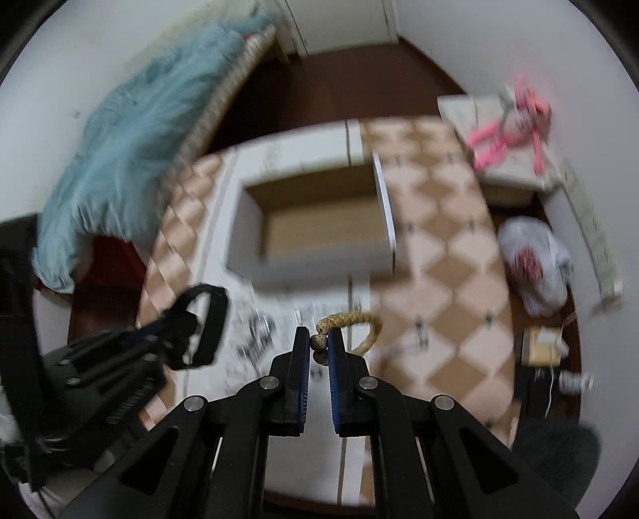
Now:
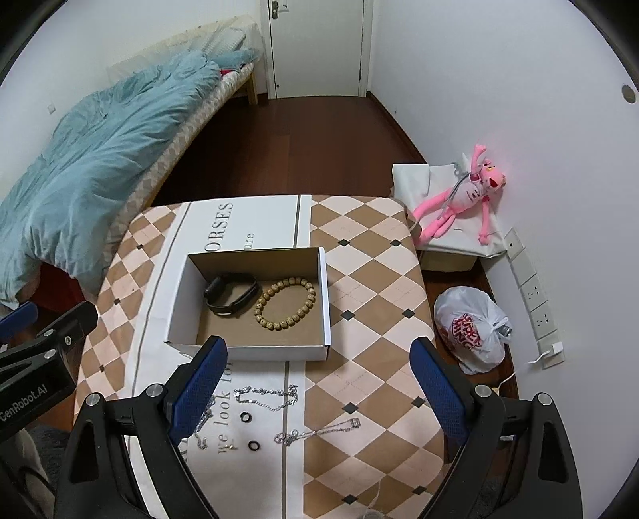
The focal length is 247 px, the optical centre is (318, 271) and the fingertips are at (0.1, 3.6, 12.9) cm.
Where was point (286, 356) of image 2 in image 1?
[349, 269]
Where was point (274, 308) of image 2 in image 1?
[332, 226]
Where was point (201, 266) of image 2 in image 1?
[257, 196]
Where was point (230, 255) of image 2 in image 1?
[285, 181]
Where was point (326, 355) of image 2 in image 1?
[392, 268]
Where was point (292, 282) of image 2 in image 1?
[350, 199]
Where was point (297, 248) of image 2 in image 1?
[352, 166]
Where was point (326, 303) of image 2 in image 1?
[387, 208]
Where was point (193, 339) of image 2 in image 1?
[252, 265]
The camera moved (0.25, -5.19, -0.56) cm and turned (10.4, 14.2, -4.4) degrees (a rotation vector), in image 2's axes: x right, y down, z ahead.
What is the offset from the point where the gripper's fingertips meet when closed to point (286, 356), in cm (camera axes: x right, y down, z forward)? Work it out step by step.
In image 1: (349, 269)
Lens distortion: too large to triangulate
Depth ≈ 26.2 cm
Right of the camera ≈ -3.6 cm
Down from the camera ≈ 9.5 cm
From the fingertips = (right, down, depth) − fingertips = (-3.6, 9.5, 26.2) − (0.1, 3.6, 12.9) = (-3.7, 5.9, 13.3) cm
Between the fingers? no
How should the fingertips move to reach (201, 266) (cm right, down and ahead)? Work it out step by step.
In image 1: (257, 196)
Lens distortion: too large to triangulate
Depth ≈ 30.6 cm
Right of the camera ≈ -15.7 cm
Down from the camera ≈ -0.7 cm
From the fingertips = (right, down, depth) − fingertips = (-15.7, -0.7, 30.6) − (0.1, 3.6, 12.9) = (-15.8, -4.3, 17.7) cm
Between the fingers? no
